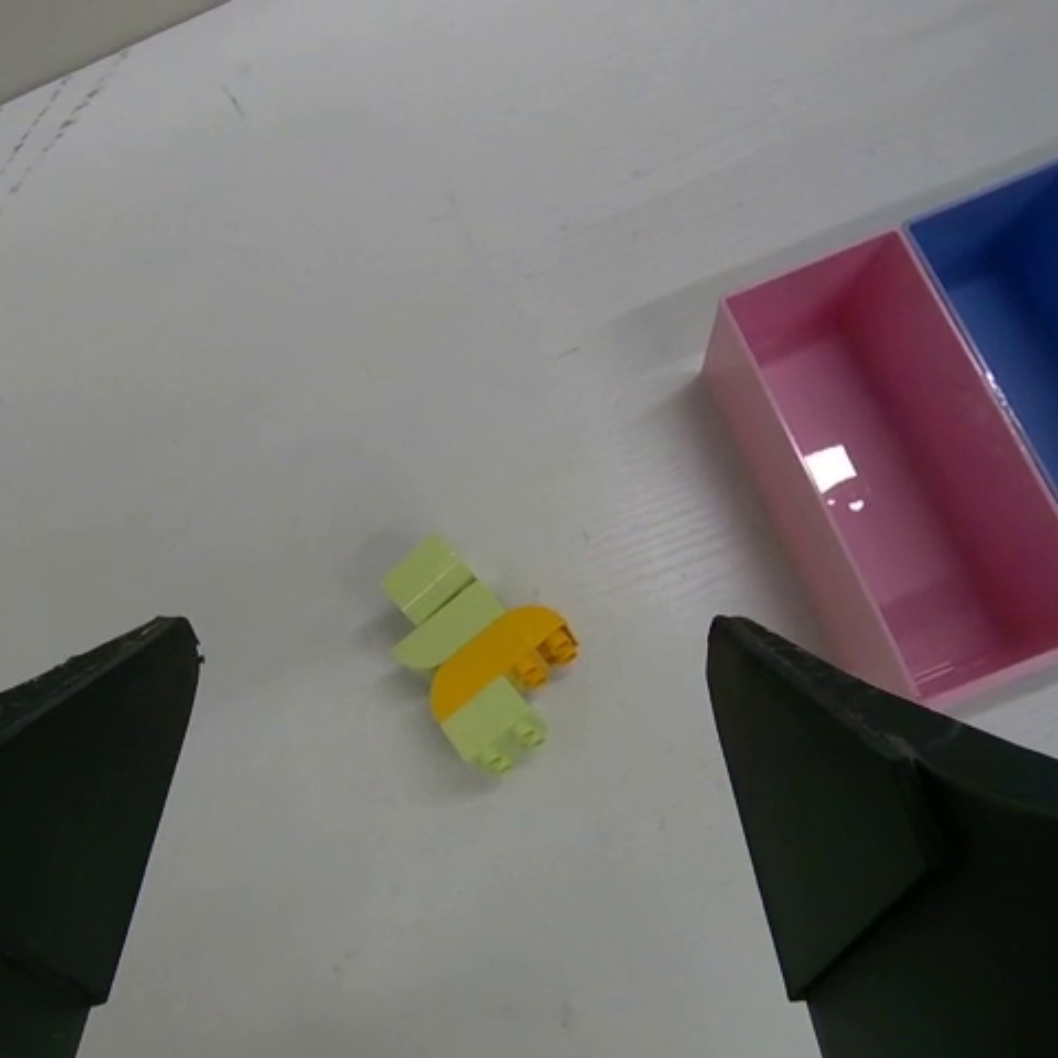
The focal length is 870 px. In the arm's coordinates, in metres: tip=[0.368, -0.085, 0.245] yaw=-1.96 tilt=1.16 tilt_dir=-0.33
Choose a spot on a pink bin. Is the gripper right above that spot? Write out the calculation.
Pink bin: at (948, 574)
Spot straight below the gripper: (529, 710)
Offset right in the image: about 0.175 m
Offset up in the image: about 0.056 m
Image right, in the arm's axes = (cos(yaw), sin(yaw)) = (cos(-1.96), sin(-1.96)) = (-0.379, -0.925)
Image up, in the arm's axes = (-sin(yaw), cos(yaw)) = (0.925, -0.379)
Move = offset right * image right + offset up * image up = 0.175 * (-0.379, -0.925) + 0.056 * (0.925, -0.379) = (-0.015, -0.183) m
New position = tip + move = (0.368, -0.085) + (-0.015, -0.183) = (0.353, -0.268) m
Length of the move = sqrt((-0.015)^2 + (-0.183)^2) = 0.184 m
Lined up (within 0.02 m)? 0.184 >= 0.02, so no
